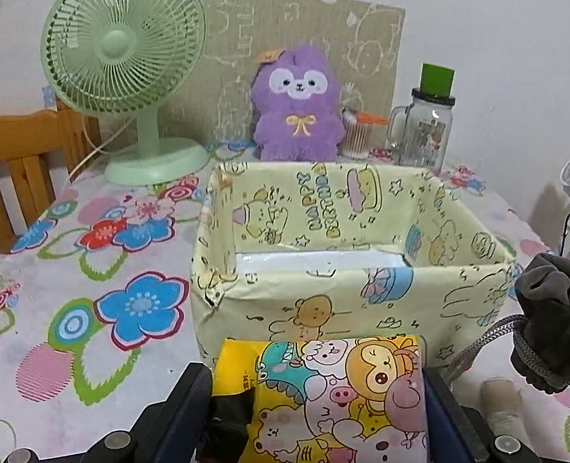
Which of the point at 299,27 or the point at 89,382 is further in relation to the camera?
the point at 299,27

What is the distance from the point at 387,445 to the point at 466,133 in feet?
2.407

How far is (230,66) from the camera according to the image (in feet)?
1.950

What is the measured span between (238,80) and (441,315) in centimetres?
55.1

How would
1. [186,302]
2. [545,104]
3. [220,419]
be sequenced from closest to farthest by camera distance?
1. [220,419]
2. [186,302]
3. [545,104]

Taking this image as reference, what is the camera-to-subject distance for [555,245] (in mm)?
827

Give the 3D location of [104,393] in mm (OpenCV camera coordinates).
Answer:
(-130, 110, 214)

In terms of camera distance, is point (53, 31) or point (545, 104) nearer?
point (53, 31)

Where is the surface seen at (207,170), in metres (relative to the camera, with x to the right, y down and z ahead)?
(-0.120, -0.096, 0.551)

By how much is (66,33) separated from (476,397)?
56.9 centimetres

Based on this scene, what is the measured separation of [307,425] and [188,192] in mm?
428

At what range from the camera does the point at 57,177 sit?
0.661 metres

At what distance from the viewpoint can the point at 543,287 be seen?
0.113 metres

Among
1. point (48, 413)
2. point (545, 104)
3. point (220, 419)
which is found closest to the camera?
point (220, 419)

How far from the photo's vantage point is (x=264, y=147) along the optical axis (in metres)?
0.548

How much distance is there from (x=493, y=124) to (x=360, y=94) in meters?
0.302

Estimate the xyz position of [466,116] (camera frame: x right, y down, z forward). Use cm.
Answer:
(36.6, -24.8, 65.1)

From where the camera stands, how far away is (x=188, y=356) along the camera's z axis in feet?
0.812

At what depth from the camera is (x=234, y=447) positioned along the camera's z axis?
9.2 centimetres

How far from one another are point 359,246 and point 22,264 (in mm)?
373

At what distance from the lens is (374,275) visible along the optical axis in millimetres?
178

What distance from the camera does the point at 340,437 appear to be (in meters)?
0.088

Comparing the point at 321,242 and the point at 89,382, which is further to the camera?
the point at 321,242
